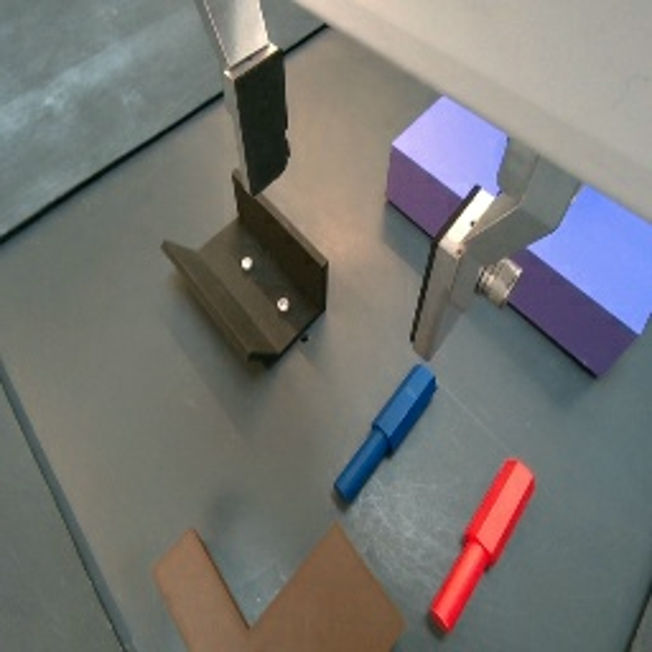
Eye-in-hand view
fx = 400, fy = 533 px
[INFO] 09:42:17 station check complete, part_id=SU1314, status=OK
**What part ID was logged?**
SU1314

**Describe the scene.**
Two gripper fingers reach over a dark gray work surface. On it are a blue peg, a red peg, a dark angled bracket with two screws, and a purple-blue block. A flat brown piece with a notch lies at the bottom edge.

**I'd like to know which is nearer the camera: the spot at 34,538 or the spot at 497,154.**
The spot at 34,538

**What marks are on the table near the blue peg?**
Light scratches and scuffs

**What's the as-the-crow-flies distance from the point at pixel 250,276 to the spot at 559,380?**
10.8 in

